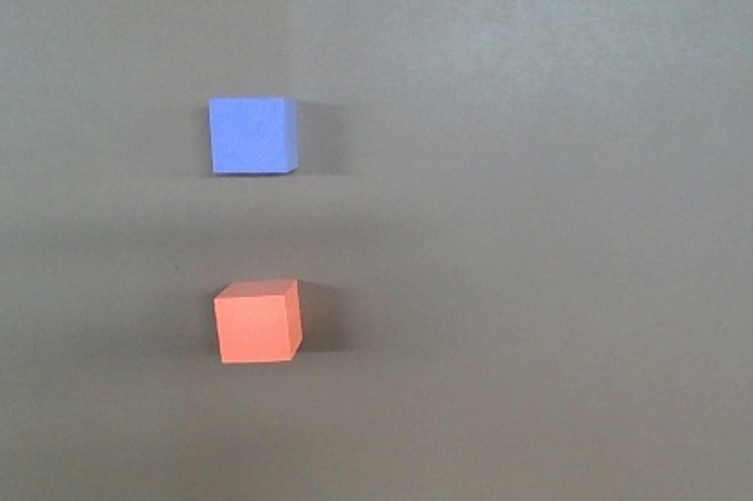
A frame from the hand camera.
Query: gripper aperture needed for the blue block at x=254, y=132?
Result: 7 cm
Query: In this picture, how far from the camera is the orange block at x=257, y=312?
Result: 59 cm
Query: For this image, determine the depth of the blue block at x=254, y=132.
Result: 56 cm
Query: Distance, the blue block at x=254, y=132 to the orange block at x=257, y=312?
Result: 15 cm
